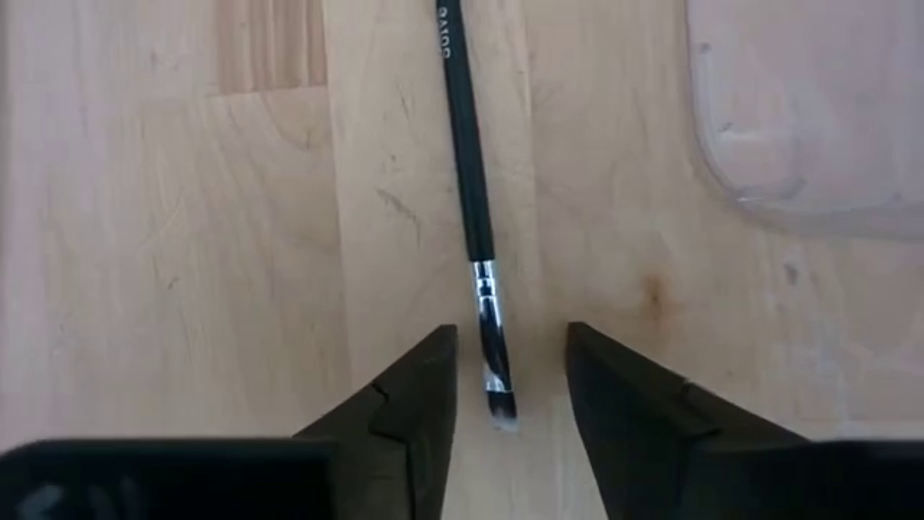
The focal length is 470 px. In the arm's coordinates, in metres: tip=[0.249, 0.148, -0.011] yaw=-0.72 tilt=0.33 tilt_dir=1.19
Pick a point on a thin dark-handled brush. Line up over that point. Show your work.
Thin dark-handled brush: pixel (467, 145)
Where the gripper would land: (509, 342)
Gap right in the image ≈ -0.009 m
Gap up in the image ≈ 0.045 m
Image right, in the arm's axes = (cos(yaw), sin(yaw)) = (cos(-0.72), sin(-0.72)) = (0.752, -0.659)
Image up, in the arm's axes = (-sin(yaw), cos(yaw)) = (0.659, 0.752)
Move = gap right · image right + gap up · image up = -0.009 · (0.752, -0.659) + 0.045 · (0.659, 0.752) = (0.023, 0.040) m
Target = tip + move = (0.249, 0.148) + (0.023, 0.040) = (0.272, 0.188) m
Length of the move = √(0.023² + 0.040²) = 0.046 m
Lined up to begin with (within 0.02 m)? 0.046 ≥ 0.02, so no
